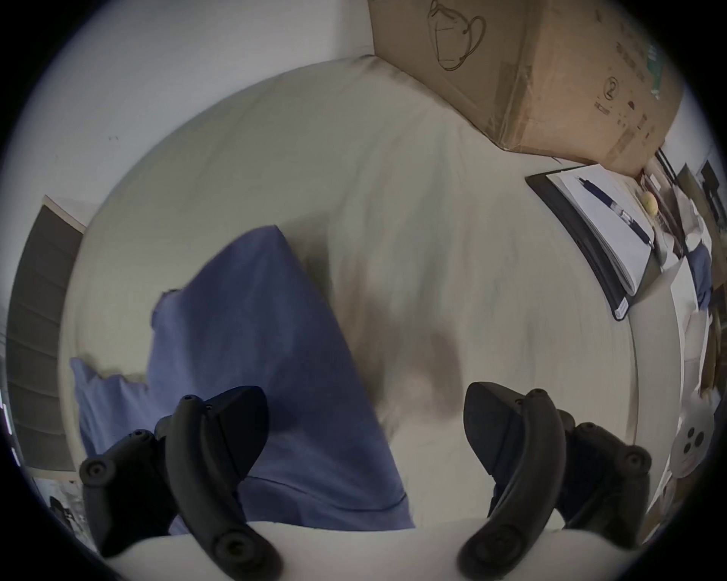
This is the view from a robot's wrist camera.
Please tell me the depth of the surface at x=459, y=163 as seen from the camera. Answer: Somewhere near 6.3 inches.
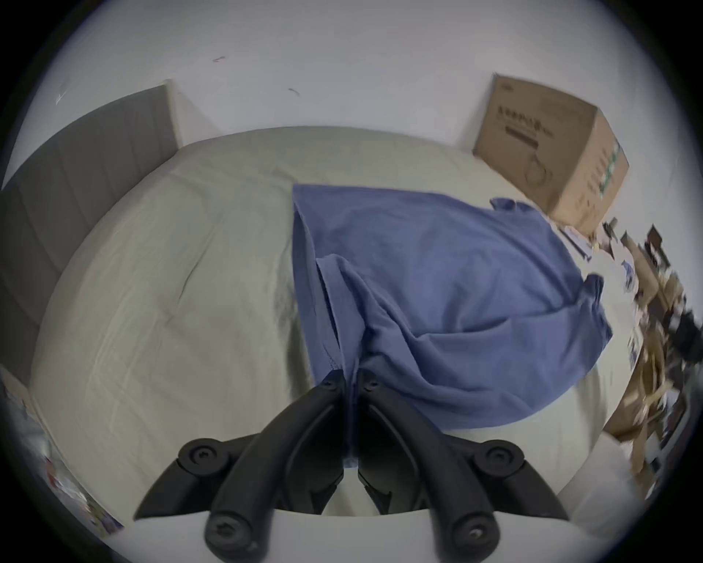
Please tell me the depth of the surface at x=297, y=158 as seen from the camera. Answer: Somewhere near 17.1 inches.
